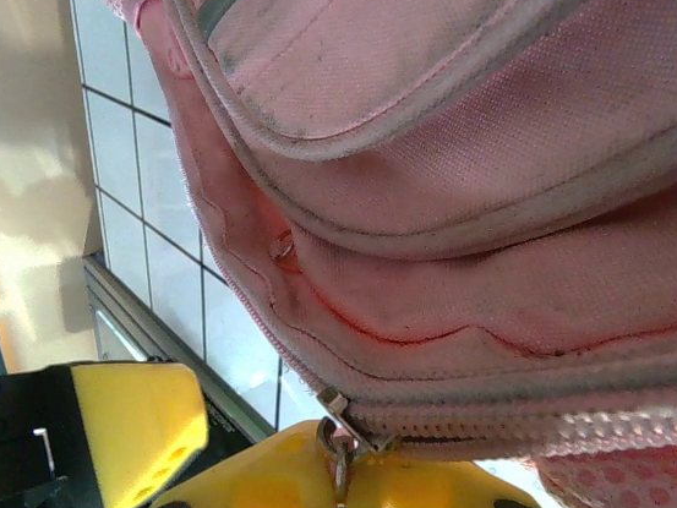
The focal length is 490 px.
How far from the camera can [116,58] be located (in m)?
0.39

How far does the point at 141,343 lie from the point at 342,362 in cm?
49.8

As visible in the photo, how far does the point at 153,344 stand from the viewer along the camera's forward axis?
50.1 cm

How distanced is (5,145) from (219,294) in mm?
320

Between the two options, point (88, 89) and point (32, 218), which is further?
point (32, 218)

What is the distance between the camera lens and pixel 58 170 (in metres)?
0.54

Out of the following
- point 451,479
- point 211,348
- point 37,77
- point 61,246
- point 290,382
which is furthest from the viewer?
point 61,246

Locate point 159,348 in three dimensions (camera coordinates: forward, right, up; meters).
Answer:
(0.494, -0.186, -0.098)

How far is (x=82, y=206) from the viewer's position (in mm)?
579

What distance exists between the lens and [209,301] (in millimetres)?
386

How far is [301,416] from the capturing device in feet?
1.09

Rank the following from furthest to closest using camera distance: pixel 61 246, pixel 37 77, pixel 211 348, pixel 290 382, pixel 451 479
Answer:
pixel 61 246
pixel 37 77
pixel 211 348
pixel 290 382
pixel 451 479

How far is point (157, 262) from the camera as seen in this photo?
1.445 feet

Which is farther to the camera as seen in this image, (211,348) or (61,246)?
(61,246)

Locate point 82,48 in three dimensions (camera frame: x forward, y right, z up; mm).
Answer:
(434, -231, 186)

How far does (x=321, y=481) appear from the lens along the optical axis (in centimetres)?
6.7

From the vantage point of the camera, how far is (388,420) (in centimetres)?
7.8

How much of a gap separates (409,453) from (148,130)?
1.222ft

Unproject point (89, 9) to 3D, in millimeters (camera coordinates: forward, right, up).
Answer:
(399, -206, 202)

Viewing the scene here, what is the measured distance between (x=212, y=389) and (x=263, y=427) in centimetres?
7.6

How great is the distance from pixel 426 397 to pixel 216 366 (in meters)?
0.36

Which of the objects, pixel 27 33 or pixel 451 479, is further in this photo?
pixel 27 33
